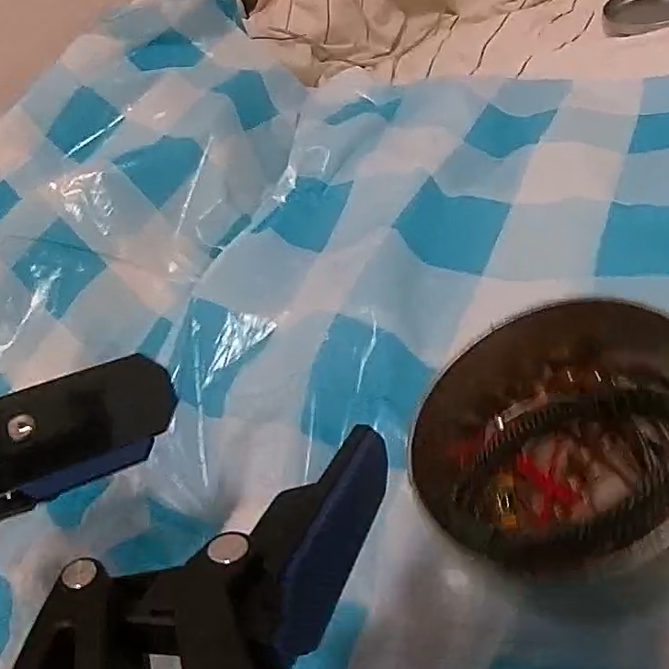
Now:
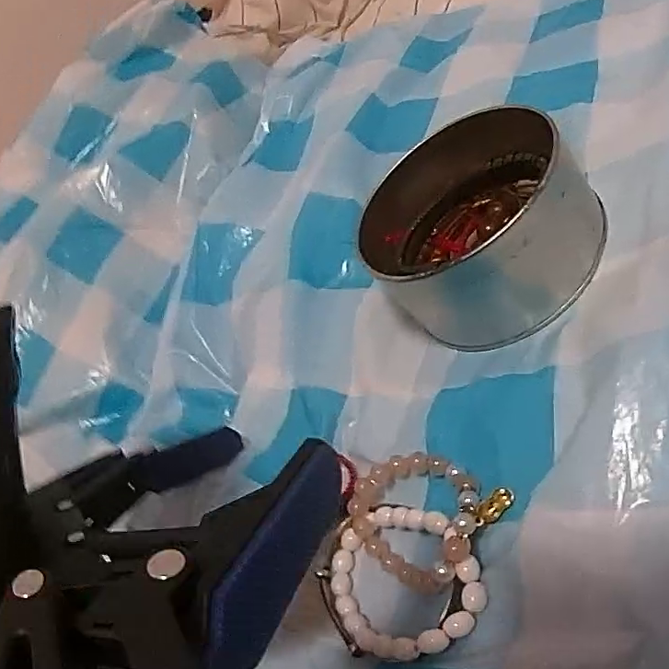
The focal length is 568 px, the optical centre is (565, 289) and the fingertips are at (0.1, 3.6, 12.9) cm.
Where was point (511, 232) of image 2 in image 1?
[640, 555]
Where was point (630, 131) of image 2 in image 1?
out of view
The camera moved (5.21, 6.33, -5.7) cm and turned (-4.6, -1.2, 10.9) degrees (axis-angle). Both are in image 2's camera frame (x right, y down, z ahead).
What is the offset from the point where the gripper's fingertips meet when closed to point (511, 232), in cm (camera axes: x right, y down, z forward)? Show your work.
Same point in image 1: (640, 555)
Lens distortion: large, but it has little effect on this depth
Without the rotation = (640, 555) rotated by (4.6, 1.2, -10.9) degrees = (693, 483)
Disparity in y = 483 − 232 = 251 px
Pixels from centre = 483 − 289 = 194 px
Depth = (focal length × move down − pixels from centre × move ahead) ÷ disparity = (568 × 6.33 − 194 × (-5.7)) ÷ 251 = (3595.44 − (-1105.8)) ÷ 251 = 4701.24 ÷ 251 = 18.7 cm
Right of the camera = (x − centre x) × depth ÷ focal length = (511 − 565) × 18.7 ÷ 568 = -1.8 cm
Down from the camera = (y − centre y) × depth ÷ focal length = (232 − 289) × 18.7 ÷ 568 = -1.9 cm
Offset = (right, down, depth) − fingertips = (-1.8, -1.9, 18.7) − (0.1, 3.6, 12.9) = (-1.9, -5.5, 5.8) cm
Between the fingers? no
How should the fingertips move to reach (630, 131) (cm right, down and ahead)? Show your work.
Same point in image 1: out of view, so can't triangulate
Depth ≈ 26.5 cm
Right of the camera ≈ 3.1 cm
Down from the camera ≈ -7.6 cm
Offset = (right, down, depth) − fingertips = (3.1, -7.6, 26.5) − (0.1, 3.6, 12.9) = (3.0, -11.2, 13.6) cm
Between the fingers? no
